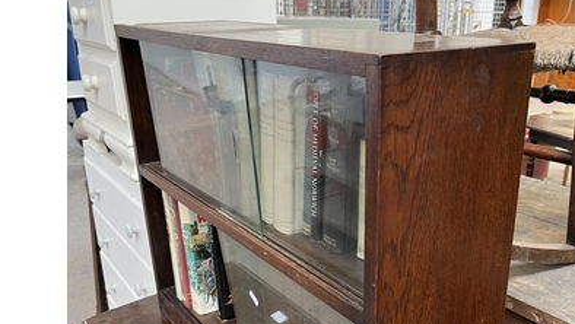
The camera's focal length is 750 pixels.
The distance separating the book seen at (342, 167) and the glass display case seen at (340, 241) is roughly 9.7cm.
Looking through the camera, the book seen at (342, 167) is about 93.1cm away.
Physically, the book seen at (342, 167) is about 21.6cm in length.
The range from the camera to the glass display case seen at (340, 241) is 95.9cm.
